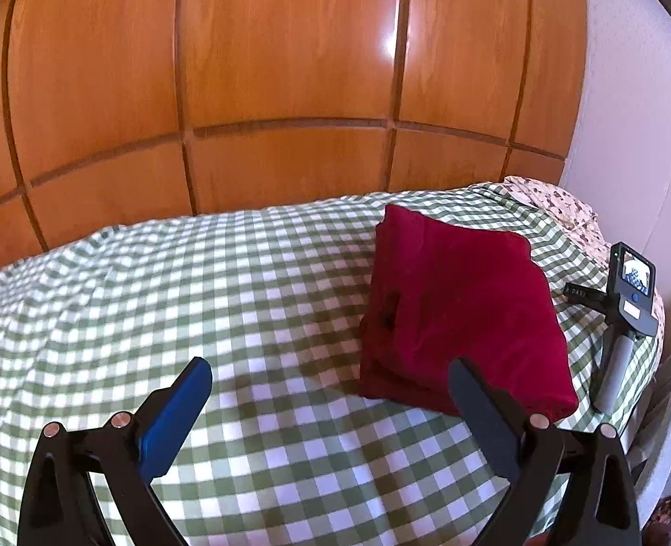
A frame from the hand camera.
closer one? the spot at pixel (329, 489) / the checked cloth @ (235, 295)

spot at pixel (329, 489)

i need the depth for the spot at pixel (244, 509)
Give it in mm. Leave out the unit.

138

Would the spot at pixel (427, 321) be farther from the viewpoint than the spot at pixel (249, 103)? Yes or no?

No.

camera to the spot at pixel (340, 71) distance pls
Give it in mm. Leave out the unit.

419

